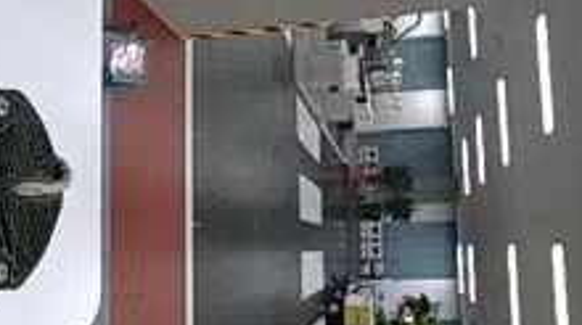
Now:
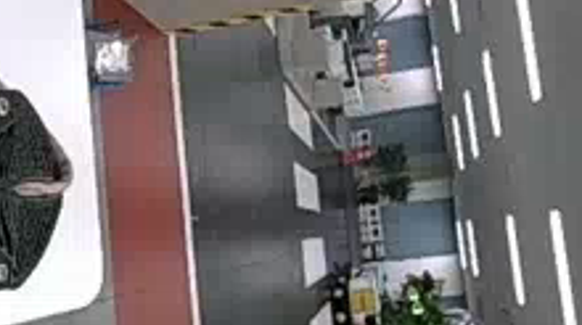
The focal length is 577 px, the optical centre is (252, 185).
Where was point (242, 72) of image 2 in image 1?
[255, 81]
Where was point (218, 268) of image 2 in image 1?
[216, 276]
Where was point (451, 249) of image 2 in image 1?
[450, 273]
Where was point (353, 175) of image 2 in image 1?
[357, 191]
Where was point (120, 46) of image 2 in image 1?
[136, 48]
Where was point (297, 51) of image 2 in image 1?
[312, 64]
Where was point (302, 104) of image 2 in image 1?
[313, 116]
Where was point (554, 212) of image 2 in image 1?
[557, 246]
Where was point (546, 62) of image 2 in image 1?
[560, 95]
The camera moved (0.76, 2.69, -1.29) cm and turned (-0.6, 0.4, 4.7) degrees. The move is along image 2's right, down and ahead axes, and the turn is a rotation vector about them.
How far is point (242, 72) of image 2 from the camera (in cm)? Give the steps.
Same point in image 1: (255, 81)
Lens distortion: small
With the camera's turn undone = (255, 81) rotated by (0.6, -0.4, -4.7) degrees = (242, 75)
Shift in y = 75 - 72 = 3 px, too small to triangulate
Depth by eye ~ 491.3 cm
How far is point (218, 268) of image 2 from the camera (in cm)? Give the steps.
Same point in image 1: (216, 276)
Lens distortion: small
With the camera's turn undone = (216, 276) rotated by (0.6, -0.4, -4.7) degrees = (219, 273)
Shift in y = 273 - 268 = 5 px, too small to triangulate
Depth by eye ~ 357.0 cm
